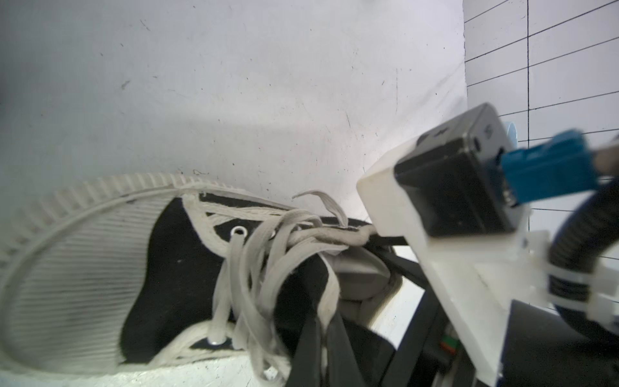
- Say which is more distant from the camera: point x=369, y=184 or point x=271, y=116.
[A] point x=271, y=116
[B] point x=369, y=184
- [A] point x=271, y=116
- which of point x=432, y=103 and point x=520, y=169 does the camera see from farther away
[A] point x=432, y=103
[B] point x=520, y=169
- [A] point x=432, y=103
- Tell me if point x=190, y=94 is farther away than point x=462, y=221.
[A] Yes
[B] No
- [A] Yes
- Next, the distance between point x=271, y=116 and point x=369, y=184.
[A] 5.2 inches
[B] 9.4 inches
[C] 2.9 inches
- [A] 5.2 inches
